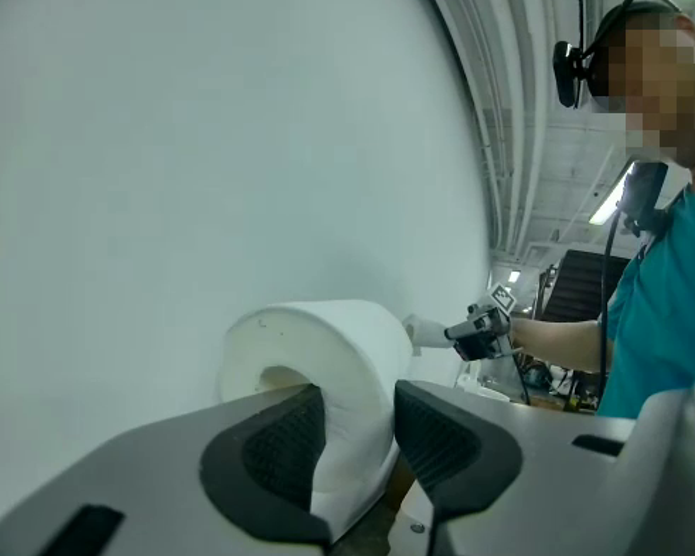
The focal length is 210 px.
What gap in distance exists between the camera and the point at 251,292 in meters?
0.256

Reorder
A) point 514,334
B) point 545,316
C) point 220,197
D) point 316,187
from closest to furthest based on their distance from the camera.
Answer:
point 220,197
point 316,187
point 514,334
point 545,316

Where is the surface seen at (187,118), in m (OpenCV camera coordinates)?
(-0.165, -0.164, 0.161)

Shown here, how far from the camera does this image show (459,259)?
1.250 m

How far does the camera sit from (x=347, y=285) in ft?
1.328

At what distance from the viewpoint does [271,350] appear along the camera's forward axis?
0.099m

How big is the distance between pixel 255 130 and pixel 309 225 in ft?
0.483

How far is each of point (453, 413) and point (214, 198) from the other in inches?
10.49

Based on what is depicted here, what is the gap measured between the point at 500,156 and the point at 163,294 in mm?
2236

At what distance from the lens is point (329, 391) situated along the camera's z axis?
0.094 metres

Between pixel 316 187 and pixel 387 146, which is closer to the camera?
pixel 316 187

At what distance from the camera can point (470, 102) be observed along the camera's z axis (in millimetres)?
1160

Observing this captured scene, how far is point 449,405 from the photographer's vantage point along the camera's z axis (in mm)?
70

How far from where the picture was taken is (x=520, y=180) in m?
1.517

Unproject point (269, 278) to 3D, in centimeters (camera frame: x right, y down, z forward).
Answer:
(-10.3, 0.0, 27.4)

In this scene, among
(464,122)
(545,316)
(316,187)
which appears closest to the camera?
(316,187)

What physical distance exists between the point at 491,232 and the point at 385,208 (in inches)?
131.99

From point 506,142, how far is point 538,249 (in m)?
2.542

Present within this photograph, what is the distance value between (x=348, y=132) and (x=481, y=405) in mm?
422

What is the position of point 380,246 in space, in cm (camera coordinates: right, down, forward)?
(7.4, -7.1, 47.8)

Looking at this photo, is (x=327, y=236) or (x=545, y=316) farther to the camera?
(x=545, y=316)

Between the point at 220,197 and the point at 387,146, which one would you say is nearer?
the point at 220,197

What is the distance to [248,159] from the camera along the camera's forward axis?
22.4 cm
